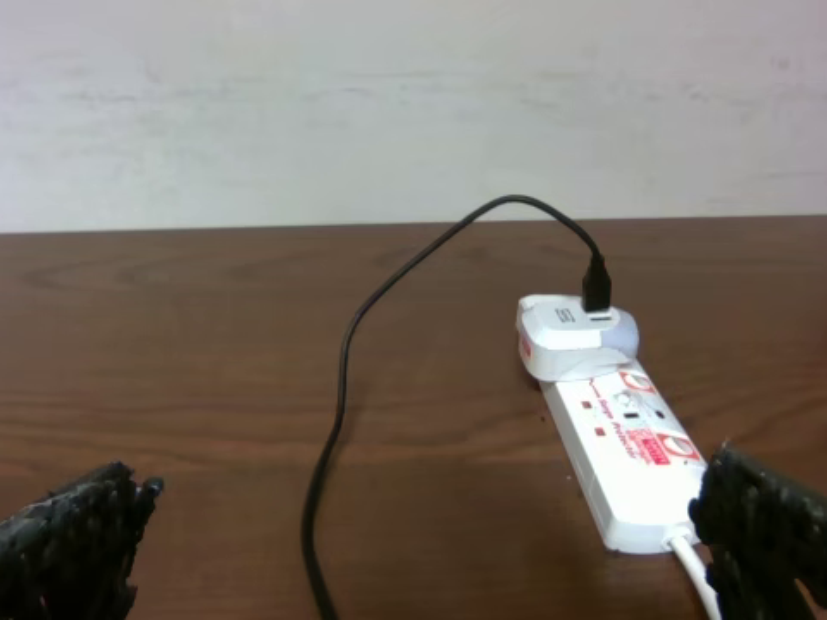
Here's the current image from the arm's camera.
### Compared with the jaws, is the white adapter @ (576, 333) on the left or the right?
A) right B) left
A

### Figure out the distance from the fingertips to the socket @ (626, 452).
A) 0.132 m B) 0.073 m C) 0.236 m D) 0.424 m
C

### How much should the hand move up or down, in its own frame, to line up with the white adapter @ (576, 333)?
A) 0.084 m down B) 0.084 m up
A

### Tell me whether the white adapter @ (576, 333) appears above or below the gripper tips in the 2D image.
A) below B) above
B

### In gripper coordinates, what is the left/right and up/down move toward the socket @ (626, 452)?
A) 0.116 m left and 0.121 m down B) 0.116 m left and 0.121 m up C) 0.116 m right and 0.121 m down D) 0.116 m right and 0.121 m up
C

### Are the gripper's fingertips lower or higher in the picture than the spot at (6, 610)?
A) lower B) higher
B

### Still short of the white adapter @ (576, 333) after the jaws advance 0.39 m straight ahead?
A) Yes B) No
B

